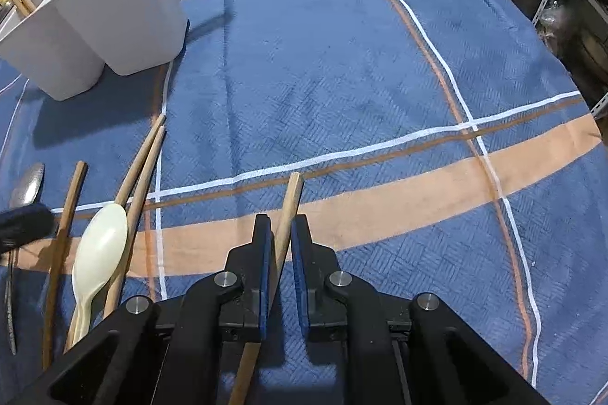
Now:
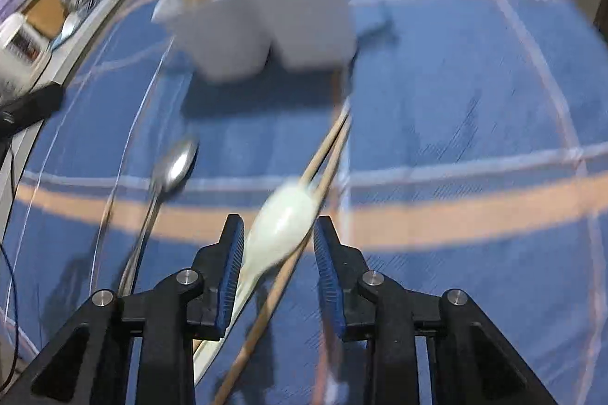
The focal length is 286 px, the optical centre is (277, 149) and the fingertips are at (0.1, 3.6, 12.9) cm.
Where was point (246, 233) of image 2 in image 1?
[73, 262]
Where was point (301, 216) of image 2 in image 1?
[118, 237]
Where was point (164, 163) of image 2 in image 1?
[17, 195]
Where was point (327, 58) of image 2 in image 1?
[150, 57]
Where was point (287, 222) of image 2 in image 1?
[106, 246]
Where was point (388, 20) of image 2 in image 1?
[228, 6]
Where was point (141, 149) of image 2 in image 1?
[5, 181]
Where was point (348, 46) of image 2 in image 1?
[175, 41]
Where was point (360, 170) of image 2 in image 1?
[172, 182]
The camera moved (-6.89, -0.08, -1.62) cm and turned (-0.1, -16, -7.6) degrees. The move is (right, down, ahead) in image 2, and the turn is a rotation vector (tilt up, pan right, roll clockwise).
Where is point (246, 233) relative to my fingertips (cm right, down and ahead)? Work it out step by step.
In image 1: (73, 262)
Lens distortion: too large to triangulate
Depth ≈ 18.3 cm
Right of the camera ≈ -2.0 cm
Down from the camera ≈ 5.6 cm
From the fingertips = (right, down, depth) - fingertips = (-2.0, 5.6, 18.3) - (0.1, 3.6, 12.9) = (-2.1, 2.0, 5.4) cm
Between the fingers? no
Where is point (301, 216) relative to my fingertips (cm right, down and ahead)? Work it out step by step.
In image 1: (118, 237)
Lens distortion: too large to triangulate
Depth ≈ 17.0 cm
Right of the camera = (x - centre x) × depth / focal length = (301 - 277) × 17.0 / 286 = 1.4 cm
Down from the camera = (y - centre y) × depth / focal length = (216 - 149) × 17.0 / 286 = 4.0 cm
From the fingertips = (right, down, depth) - fingertips = (1.4, 4.0, 17.0) - (0.1, 3.6, 12.9) = (1.3, 0.4, 4.1) cm
Between the fingers? no
